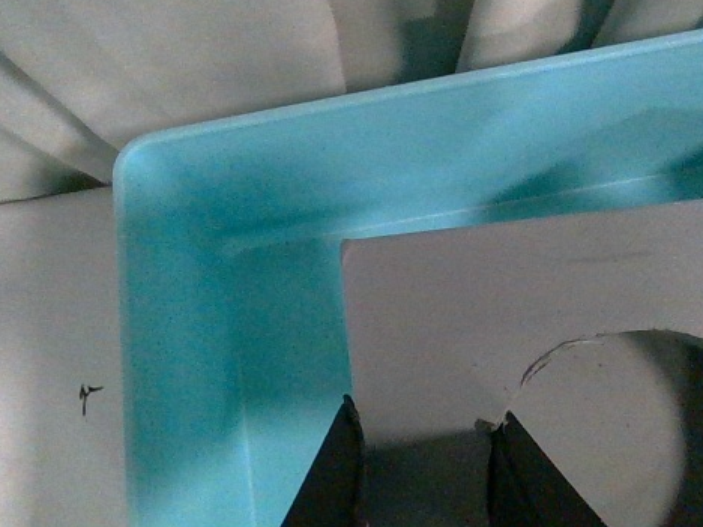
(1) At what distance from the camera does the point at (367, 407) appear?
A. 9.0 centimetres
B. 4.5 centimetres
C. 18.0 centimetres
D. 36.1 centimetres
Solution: A.
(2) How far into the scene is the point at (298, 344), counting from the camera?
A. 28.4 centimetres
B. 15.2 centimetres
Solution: A.
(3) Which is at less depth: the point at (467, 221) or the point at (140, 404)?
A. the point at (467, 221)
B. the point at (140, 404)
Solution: B.
